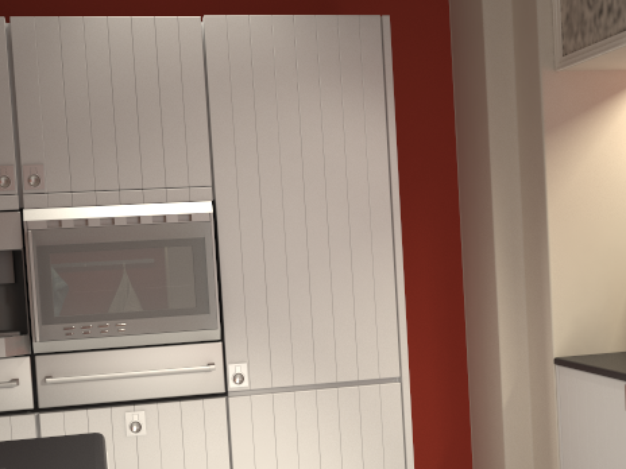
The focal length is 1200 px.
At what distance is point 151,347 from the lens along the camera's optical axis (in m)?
4.09

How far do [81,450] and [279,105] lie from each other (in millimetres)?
1702

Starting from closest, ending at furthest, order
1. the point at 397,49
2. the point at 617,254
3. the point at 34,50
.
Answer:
1. the point at 34,50
2. the point at 617,254
3. the point at 397,49

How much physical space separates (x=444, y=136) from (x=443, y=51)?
354mm

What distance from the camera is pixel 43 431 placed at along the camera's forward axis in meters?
4.02

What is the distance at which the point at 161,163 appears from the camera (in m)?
4.10

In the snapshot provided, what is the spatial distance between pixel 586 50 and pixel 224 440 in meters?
1.84

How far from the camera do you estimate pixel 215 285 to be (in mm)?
4100

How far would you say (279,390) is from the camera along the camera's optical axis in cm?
420

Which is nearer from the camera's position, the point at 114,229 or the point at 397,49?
the point at 114,229

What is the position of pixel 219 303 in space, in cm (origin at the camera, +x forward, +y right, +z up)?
(429, -33, -25)

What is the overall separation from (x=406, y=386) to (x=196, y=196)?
39.3 inches

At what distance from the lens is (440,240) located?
5.04 metres

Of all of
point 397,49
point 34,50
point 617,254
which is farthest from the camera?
point 397,49

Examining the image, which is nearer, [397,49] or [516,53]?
[516,53]

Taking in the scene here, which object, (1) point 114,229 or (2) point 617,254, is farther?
(2) point 617,254

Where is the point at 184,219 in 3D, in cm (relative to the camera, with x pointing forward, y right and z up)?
(412, -43, 5)

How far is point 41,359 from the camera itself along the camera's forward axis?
403 centimetres

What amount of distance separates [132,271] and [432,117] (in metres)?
1.60

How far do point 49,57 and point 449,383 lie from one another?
83.5 inches

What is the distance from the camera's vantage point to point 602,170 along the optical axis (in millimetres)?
4425

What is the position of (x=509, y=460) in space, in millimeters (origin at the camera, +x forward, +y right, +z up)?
(4625, 772, -890)

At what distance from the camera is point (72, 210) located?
13.2 ft
